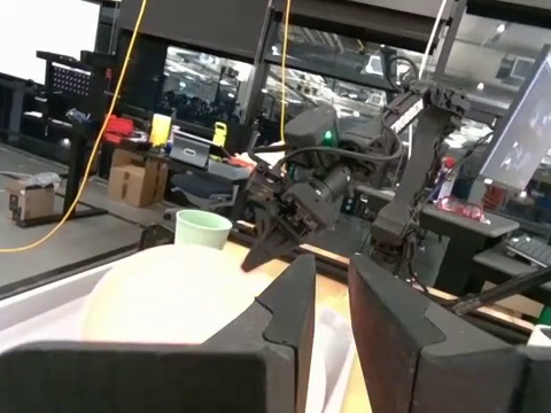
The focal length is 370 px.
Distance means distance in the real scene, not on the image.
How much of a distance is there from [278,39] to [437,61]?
52.16 inches

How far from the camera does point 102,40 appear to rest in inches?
122.94

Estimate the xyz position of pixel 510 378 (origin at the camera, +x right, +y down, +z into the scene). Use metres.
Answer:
(0.024, 0.018, 0.036)

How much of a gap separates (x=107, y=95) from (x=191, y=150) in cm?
56.2

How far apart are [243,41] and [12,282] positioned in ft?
7.998

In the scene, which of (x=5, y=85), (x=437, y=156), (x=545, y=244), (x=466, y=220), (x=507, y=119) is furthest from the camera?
(x=5, y=85)

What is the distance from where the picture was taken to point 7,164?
11.043ft

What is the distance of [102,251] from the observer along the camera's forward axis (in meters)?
2.328

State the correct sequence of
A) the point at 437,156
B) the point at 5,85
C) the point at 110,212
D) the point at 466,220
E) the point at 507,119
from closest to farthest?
the point at 437,156
the point at 507,119
the point at 466,220
the point at 110,212
the point at 5,85

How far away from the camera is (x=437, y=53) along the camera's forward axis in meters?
2.807

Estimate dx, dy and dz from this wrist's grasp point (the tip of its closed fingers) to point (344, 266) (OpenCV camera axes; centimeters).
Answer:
(13.5, 11.0, 68.6)

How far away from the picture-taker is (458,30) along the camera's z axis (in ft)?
9.639

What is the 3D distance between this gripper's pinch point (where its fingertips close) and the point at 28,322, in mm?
425

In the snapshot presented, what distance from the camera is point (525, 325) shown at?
27.79 inches

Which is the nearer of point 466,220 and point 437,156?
point 437,156

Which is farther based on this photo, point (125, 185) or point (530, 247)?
point (125, 185)

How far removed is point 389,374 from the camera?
70mm

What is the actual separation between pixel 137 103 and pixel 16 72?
3.086ft

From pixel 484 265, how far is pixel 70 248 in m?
2.205

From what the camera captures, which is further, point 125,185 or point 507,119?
point 125,185

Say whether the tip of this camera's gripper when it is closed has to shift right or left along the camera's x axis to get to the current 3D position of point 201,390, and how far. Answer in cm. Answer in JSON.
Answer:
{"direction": "left", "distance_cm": 2.3}

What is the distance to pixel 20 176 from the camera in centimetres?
314.6

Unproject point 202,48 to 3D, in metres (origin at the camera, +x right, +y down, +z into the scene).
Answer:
(-0.653, -1.425, 3.392)

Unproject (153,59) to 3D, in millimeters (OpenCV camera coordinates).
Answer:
(-1132, -1372, 3512)

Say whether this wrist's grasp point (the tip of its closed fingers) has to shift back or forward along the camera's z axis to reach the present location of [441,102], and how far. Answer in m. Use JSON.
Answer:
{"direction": "forward", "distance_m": 0.515}

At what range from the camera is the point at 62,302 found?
0.457m

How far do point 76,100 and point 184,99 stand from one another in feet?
5.077
